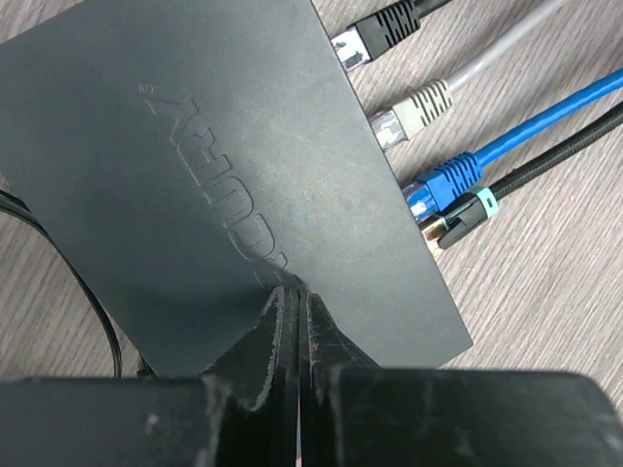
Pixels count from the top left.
Depth estimate for point x=528, y=27, please.
(a) 7 in
(b) 11 in
Answer:
a
Let me know the depth of point x=43, y=240.
(a) 27 in
(b) 6 in
(c) 13 in
(d) 3 in
Answer:
b
Give me the range from the camera to point x=255, y=383.
(a) 1 in
(b) 3 in
(c) 2 in
(d) 5 in
Answer:
b
